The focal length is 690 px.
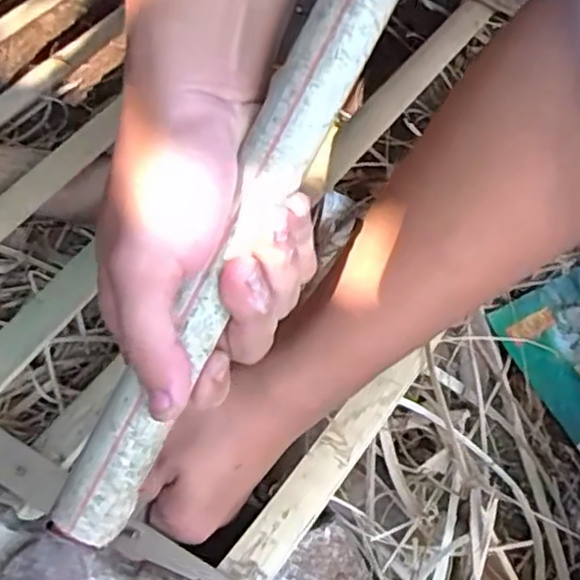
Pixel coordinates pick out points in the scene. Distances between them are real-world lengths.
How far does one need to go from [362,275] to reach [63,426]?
176mm

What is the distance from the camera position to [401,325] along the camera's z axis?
27.8cm

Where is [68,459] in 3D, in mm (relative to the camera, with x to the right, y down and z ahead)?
(-109, 84, 339)

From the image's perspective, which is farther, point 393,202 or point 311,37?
point 393,202

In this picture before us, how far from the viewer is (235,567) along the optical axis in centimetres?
31.9

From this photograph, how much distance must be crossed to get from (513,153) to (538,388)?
0.233 meters

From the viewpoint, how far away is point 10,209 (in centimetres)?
41.1

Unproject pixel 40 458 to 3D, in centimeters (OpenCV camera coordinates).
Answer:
(-12.2, 8.2, 33.6)

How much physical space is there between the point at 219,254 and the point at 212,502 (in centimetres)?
13.6

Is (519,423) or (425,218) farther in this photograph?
(519,423)

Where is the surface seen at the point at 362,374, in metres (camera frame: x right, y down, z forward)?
(0.032, 0.037, 0.297)

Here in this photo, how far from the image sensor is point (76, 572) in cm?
24.1

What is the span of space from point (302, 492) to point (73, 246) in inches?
9.21

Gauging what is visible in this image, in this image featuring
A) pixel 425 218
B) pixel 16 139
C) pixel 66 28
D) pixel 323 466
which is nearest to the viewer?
pixel 425 218

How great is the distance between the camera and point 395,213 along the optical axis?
277mm

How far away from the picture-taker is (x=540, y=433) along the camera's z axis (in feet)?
1.367

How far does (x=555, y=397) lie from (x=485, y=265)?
20.2 centimetres

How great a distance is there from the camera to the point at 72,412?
1.155 ft

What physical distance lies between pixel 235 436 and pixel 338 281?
8.4 cm

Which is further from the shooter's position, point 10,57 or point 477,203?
point 10,57

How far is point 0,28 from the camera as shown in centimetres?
48.7

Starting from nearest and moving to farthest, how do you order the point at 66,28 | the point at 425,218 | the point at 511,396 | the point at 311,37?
1. the point at 311,37
2. the point at 425,218
3. the point at 511,396
4. the point at 66,28

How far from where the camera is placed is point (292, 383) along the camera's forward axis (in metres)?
0.294
